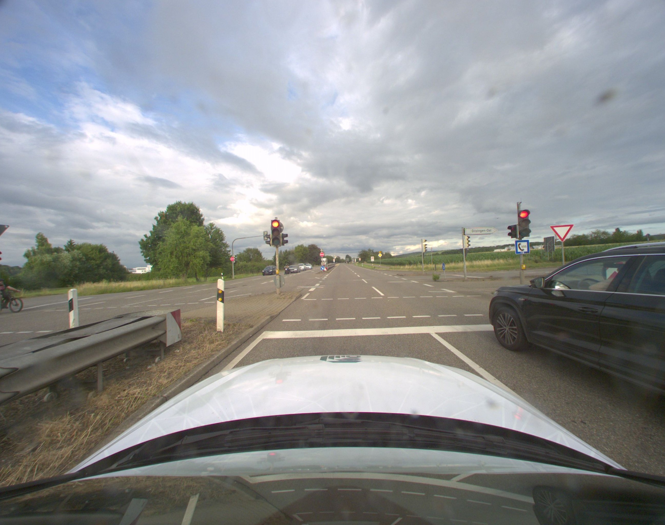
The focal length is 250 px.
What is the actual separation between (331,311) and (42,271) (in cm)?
9675

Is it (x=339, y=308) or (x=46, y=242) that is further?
(x=46, y=242)

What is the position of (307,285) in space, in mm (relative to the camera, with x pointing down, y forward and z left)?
(1672, 17109, 2054)

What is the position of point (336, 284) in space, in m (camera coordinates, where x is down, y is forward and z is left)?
(1.61, 17.11, 0.02)

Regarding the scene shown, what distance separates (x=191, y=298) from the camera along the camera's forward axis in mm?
13232

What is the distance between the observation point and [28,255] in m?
64.6

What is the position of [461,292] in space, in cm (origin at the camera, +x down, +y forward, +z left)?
(148, 1176, -587)

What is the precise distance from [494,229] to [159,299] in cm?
2232

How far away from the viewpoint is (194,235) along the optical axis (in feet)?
107

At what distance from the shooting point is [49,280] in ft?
217

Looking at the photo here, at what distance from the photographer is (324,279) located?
23444 millimetres

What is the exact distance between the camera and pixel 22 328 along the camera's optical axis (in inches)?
306

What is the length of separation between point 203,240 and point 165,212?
9.17 meters

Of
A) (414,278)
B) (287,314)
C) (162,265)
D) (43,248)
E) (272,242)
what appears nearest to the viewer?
(287,314)

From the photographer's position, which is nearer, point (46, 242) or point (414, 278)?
point (414, 278)

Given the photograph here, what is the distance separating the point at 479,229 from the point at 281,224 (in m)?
14.6

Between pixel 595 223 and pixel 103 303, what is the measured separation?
971 inches

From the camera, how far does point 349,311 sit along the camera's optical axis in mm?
7664

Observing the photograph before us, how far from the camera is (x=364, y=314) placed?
7.16 m

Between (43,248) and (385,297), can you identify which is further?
(43,248)

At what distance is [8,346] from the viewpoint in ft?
18.1

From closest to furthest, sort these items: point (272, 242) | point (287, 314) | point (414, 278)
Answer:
point (287, 314), point (272, 242), point (414, 278)

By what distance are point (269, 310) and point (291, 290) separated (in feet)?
19.3
